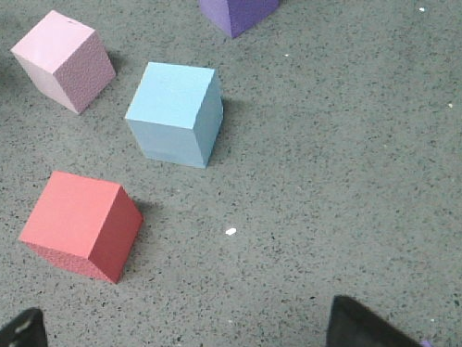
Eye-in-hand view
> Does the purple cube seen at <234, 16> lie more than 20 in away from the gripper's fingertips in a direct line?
no
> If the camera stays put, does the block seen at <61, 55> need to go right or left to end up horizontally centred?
right
